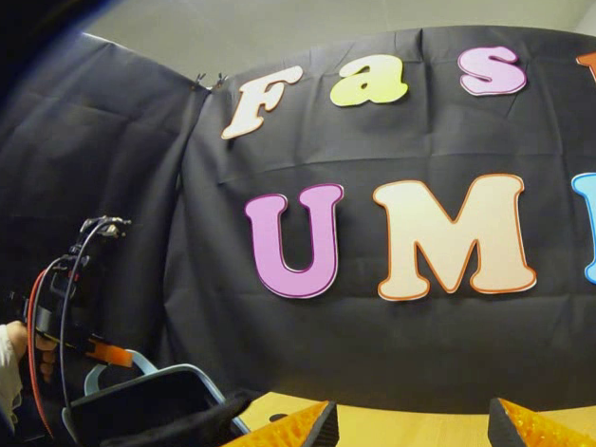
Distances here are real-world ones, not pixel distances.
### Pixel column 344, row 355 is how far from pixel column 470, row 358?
32.6 cm

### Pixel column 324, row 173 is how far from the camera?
85.9 cm

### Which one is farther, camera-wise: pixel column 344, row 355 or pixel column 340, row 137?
pixel column 340, row 137

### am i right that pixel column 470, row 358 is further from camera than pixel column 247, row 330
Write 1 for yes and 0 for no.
0

